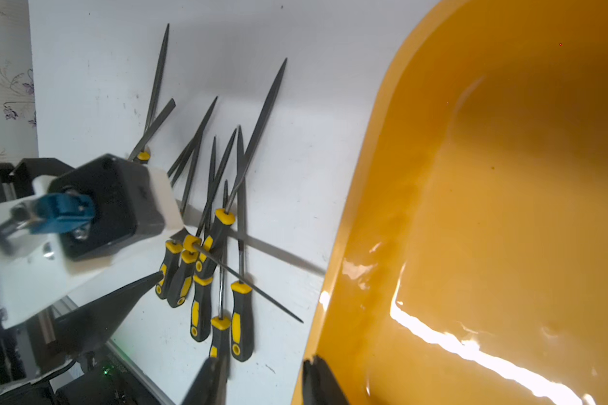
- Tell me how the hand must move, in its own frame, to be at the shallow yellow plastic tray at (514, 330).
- Right 12.2 cm; down 3.7 cm; forward 5.0 cm
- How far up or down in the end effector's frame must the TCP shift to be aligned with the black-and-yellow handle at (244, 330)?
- Down 12.2 cm
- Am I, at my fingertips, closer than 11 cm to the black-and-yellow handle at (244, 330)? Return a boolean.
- False
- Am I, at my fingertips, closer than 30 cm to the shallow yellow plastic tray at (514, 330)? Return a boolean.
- True
